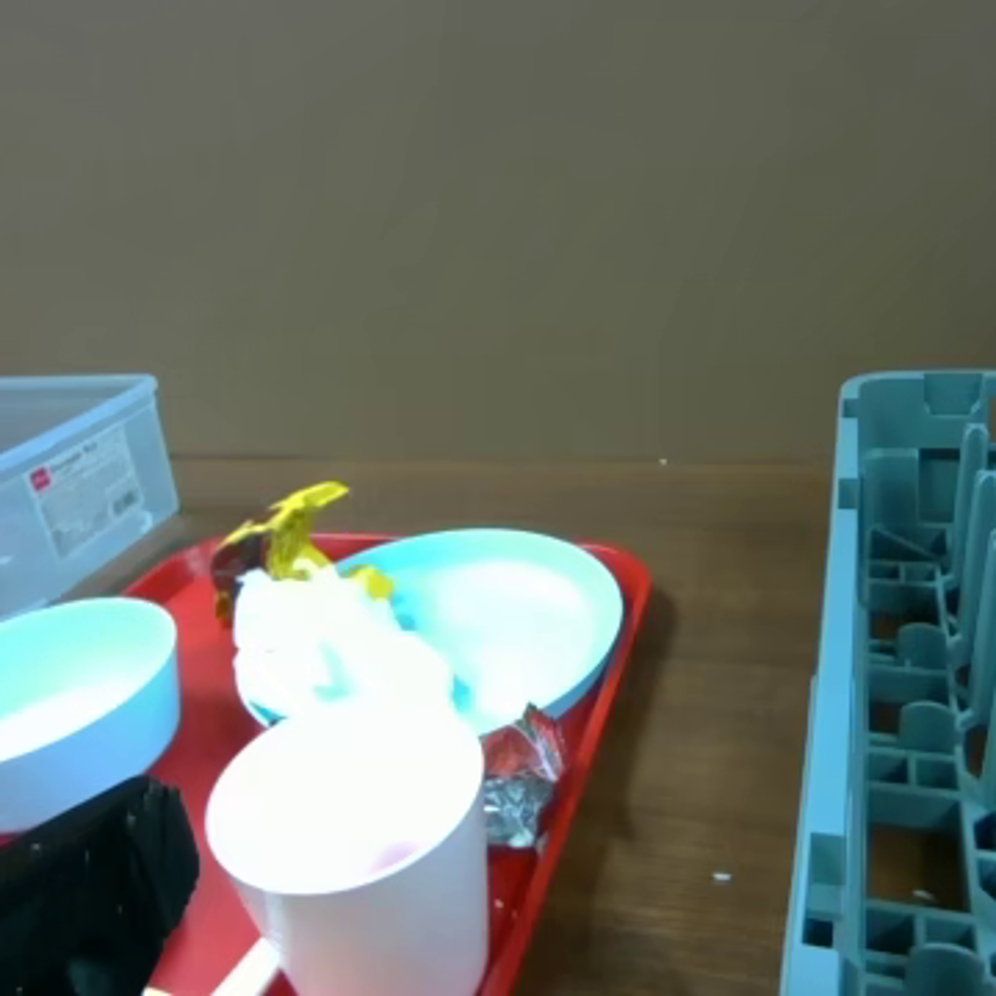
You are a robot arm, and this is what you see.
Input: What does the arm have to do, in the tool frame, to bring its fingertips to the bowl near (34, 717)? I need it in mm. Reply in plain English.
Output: Move 267 millimeters to the left, 195 millimeters down and 260 millimeters forward.
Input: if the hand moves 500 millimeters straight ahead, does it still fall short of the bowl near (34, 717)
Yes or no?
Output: no
